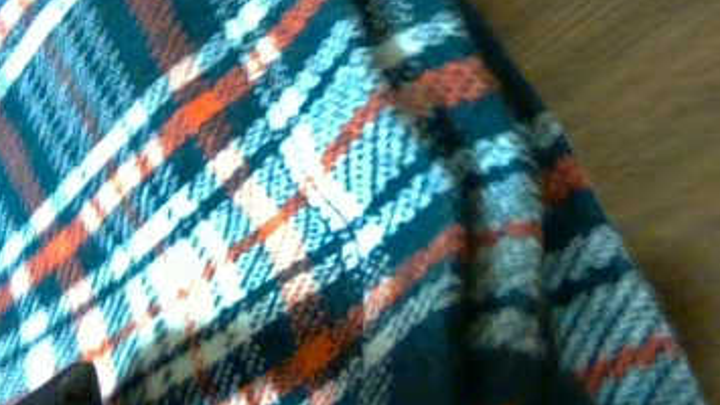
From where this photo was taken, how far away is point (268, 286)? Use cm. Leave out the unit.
9.3

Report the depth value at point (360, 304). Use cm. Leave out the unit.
8.7

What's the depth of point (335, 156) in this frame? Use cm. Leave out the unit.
9.0

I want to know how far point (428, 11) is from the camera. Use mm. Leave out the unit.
91

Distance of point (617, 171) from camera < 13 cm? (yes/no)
yes

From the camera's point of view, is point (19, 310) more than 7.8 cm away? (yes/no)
yes

